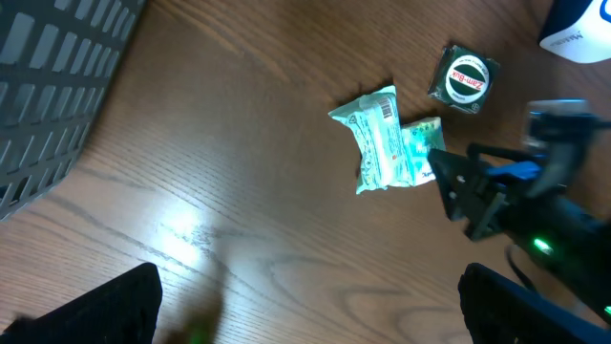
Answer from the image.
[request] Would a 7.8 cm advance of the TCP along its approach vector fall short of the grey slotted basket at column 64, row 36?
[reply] Yes.
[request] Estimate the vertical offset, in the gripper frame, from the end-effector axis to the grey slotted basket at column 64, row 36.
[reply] Go 6.4 cm up.
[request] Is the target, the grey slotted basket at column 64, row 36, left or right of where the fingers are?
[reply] It's left for the grey slotted basket at column 64, row 36.
